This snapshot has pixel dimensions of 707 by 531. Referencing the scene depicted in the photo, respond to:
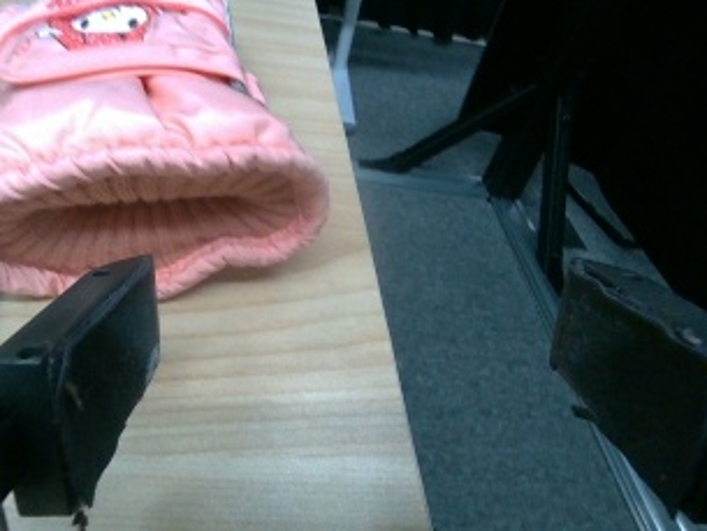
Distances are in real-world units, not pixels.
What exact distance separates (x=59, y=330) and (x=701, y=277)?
1147 mm

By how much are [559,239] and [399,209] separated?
0.358 meters

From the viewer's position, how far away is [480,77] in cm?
122.5

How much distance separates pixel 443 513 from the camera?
29.36 inches

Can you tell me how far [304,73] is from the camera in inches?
10.77

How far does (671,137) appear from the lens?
3.370 ft

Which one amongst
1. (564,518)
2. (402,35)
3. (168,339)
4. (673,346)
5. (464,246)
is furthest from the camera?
(402,35)

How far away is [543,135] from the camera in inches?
48.70

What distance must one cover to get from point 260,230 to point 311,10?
0.859ft

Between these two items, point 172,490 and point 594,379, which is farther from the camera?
point 172,490

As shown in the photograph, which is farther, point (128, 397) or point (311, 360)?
point (311, 360)

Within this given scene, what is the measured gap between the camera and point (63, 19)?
171 millimetres

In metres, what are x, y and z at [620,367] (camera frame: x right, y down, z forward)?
(0.040, 0.016, 0.081)

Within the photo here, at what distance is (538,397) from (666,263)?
39.6 cm

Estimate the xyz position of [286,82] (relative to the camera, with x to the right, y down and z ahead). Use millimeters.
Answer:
(-36, -96, 262)

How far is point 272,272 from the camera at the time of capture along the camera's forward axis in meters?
0.164

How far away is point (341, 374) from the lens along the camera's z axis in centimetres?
14.3

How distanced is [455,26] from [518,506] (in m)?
1.985

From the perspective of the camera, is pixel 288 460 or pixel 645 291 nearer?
pixel 645 291

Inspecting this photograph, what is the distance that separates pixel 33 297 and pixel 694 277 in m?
1.131

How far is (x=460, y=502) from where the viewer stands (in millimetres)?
763

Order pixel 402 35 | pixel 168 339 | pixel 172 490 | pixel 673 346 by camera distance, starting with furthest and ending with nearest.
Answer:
pixel 402 35, pixel 168 339, pixel 172 490, pixel 673 346

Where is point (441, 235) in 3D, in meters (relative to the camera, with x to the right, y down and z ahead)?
(0.202, -0.071, 1.203)
